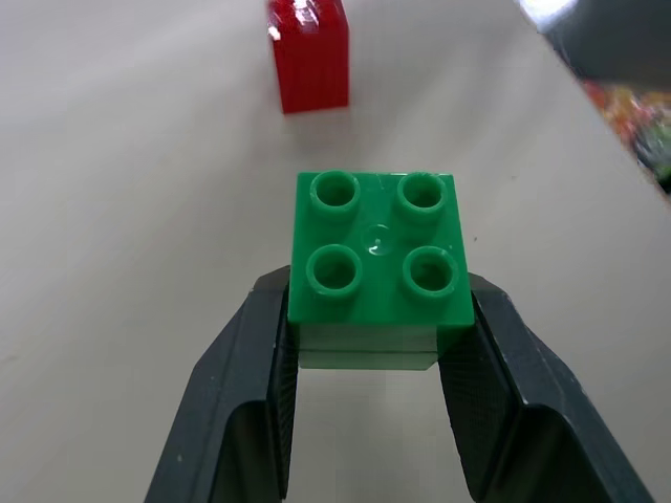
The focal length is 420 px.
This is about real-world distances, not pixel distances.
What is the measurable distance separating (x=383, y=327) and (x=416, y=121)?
12.9cm

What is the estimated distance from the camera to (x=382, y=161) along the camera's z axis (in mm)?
167

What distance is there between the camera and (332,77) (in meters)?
0.176

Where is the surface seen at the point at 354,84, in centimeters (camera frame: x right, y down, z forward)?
(0.9, -7.9, 19.2)

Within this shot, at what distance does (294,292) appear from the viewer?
0.071 m

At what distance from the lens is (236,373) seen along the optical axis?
0.062 metres

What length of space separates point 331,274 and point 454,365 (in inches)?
1.17

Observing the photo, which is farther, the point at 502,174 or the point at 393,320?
the point at 502,174

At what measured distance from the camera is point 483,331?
0.229 ft

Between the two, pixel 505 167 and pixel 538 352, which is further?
pixel 505 167

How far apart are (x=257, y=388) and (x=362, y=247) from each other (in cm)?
3.0

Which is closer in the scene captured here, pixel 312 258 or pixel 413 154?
pixel 312 258

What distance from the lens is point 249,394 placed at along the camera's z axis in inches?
2.33

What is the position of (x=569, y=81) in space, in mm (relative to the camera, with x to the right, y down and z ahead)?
(106, -78, 184)

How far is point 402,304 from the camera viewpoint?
71 mm

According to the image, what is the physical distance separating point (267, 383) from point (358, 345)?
0.079ft

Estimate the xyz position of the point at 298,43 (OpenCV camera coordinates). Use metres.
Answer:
(-0.015, -0.083, 0.162)

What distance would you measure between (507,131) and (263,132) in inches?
4.08

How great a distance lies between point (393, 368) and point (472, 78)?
154mm

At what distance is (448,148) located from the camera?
16.8 centimetres

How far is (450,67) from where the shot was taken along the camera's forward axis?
19.4 cm
